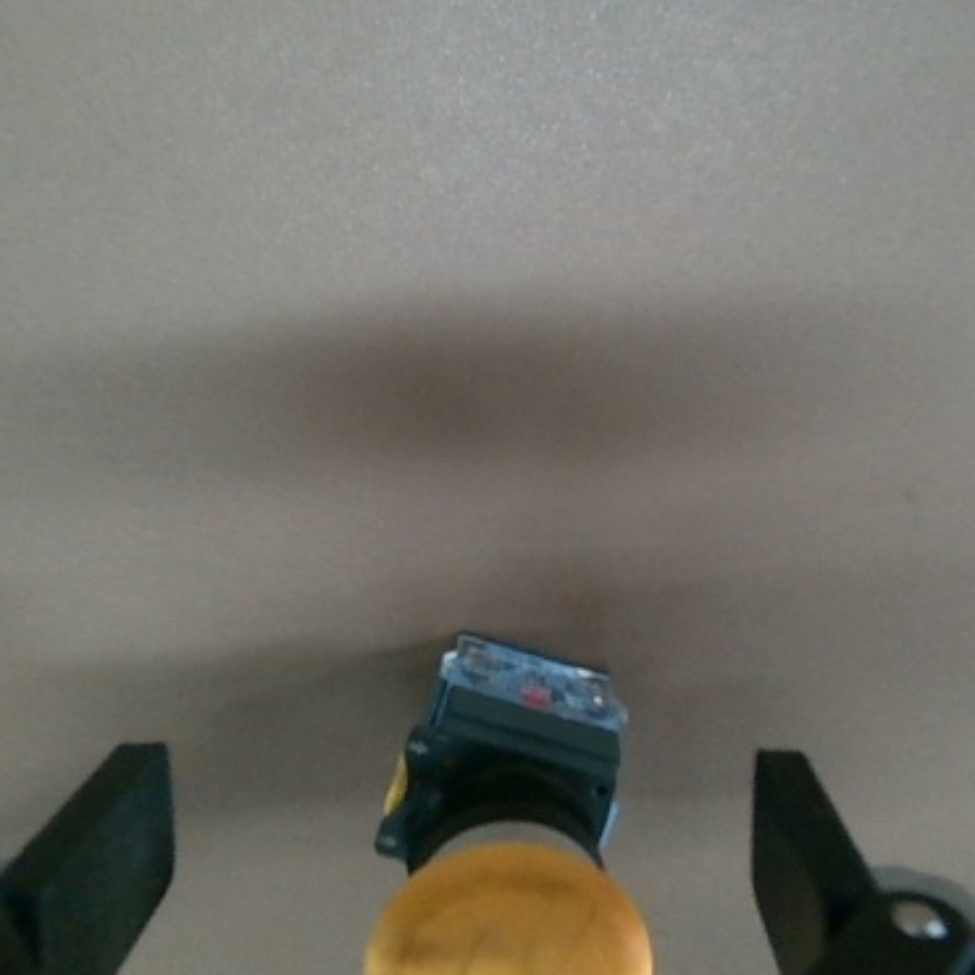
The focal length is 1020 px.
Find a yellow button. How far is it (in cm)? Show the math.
Position in the image: (508, 936)
Opposite edges: (371, 939), (647, 939)
Apparent size = 647 - 371 = 276 px
Physical size ≈ 3.7 cm
Distance from the camera = focal length × physical size / apparent size = 1020 × 3.7 / 276 = 13.7 cm
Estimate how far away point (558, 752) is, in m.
0.176
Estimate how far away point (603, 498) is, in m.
0.203
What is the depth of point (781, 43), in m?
0.188
